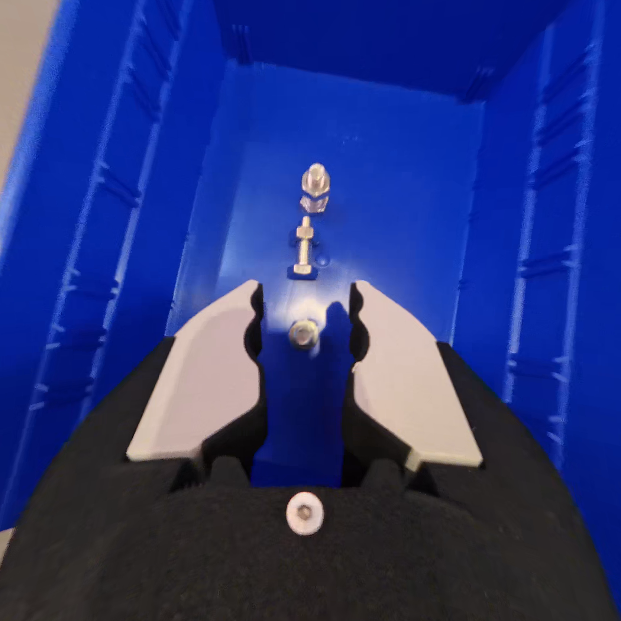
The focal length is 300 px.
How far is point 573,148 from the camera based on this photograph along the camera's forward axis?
13.1cm

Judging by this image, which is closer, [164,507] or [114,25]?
[164,507]

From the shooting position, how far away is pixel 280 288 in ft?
0.648

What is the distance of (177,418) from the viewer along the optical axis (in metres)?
0.068

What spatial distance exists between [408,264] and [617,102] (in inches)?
4.40

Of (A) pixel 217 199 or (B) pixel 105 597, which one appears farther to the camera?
(A) pixel 217 199

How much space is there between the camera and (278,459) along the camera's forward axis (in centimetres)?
18.8

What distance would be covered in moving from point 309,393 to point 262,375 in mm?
118

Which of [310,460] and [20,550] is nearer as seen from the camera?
[20,550]

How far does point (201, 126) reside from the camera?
0.632ft

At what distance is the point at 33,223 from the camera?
0.103 meters

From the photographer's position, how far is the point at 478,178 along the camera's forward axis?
20.1 cm

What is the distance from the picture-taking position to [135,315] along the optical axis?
6.35 inches

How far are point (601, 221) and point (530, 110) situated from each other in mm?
89

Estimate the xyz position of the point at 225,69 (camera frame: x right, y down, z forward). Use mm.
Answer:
(-61, -170, 208)

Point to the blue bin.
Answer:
[112, 219]

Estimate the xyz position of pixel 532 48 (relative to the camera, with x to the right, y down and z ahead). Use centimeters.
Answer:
(12.6, -14.9, 17.0)

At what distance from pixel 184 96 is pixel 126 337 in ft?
0.459
